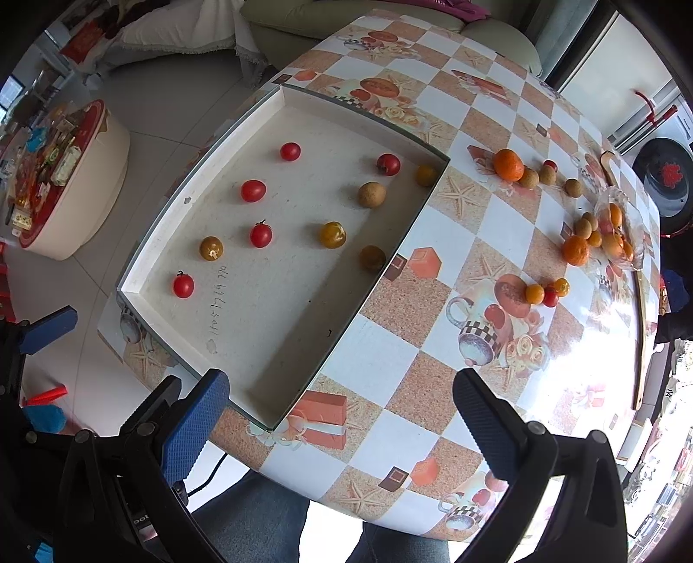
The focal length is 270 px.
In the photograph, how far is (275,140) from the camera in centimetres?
25.1

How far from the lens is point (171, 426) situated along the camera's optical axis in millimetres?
64

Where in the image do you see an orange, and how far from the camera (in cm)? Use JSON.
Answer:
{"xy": [508, 165], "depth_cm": 22.1}

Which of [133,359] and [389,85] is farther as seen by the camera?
[389,85]

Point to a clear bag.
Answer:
[617, 225]

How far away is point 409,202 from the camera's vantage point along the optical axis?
0.785 feet

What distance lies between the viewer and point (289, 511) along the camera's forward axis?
0.870 ft

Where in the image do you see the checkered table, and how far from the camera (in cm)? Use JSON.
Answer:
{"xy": [373, 360], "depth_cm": 22.6}

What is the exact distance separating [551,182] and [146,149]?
149.0 centimetres

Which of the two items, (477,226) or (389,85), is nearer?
(477,226)

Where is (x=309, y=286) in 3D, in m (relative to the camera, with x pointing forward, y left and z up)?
(0.228, 0.026, 0.008)

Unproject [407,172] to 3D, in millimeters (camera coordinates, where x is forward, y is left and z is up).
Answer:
(244, -69, 125)

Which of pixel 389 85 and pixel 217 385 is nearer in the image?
pixel 217 385

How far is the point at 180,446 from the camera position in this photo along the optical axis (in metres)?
0.064

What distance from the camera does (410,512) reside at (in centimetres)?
20.0

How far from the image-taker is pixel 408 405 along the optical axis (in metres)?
0.220

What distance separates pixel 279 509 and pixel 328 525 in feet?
2.410

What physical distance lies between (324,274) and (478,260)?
0.495ft

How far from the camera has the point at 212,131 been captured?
88.4 cm

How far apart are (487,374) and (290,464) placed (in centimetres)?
20.5
